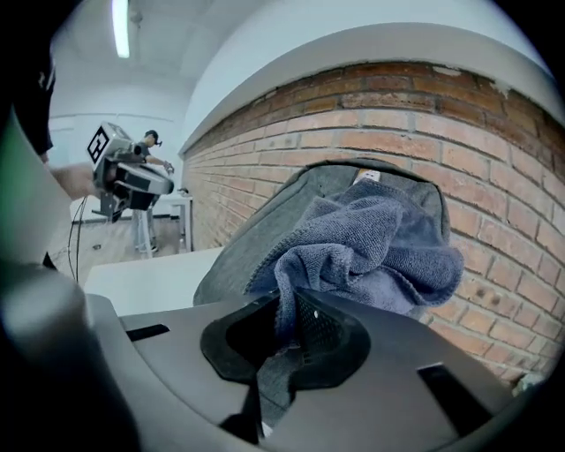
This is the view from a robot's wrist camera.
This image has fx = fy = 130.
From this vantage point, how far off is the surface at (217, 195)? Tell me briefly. 31.8 in, roughly.
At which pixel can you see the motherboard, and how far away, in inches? The camera can't see the motherboard from here.
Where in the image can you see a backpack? (257, 247)
